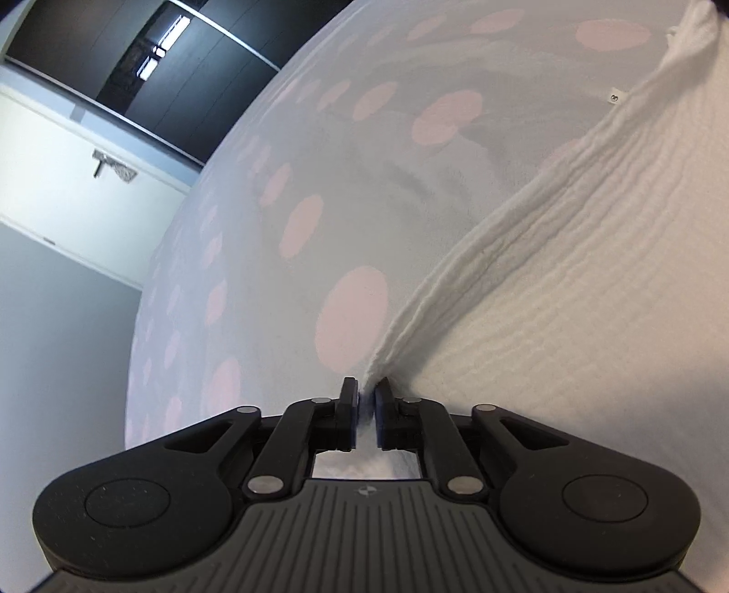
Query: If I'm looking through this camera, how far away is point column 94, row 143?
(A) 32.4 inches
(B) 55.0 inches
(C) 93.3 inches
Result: B
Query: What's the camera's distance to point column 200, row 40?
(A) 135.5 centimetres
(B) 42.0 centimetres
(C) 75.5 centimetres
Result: A
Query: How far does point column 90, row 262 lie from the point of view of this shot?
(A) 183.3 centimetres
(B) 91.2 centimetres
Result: A
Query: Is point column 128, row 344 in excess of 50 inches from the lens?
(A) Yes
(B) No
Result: A
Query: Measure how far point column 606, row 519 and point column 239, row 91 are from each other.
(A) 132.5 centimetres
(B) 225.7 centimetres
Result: B
